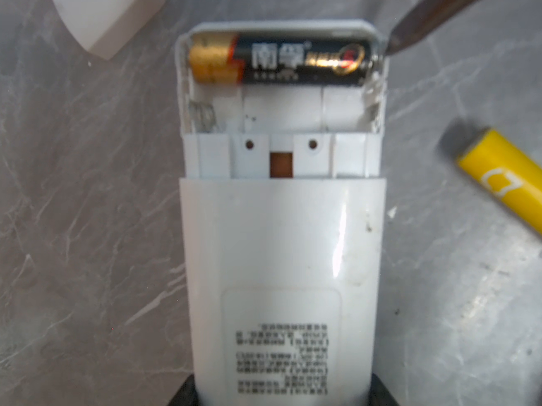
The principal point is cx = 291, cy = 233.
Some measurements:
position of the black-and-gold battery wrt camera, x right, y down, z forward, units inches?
(-0.5, -1.5, 2.6)
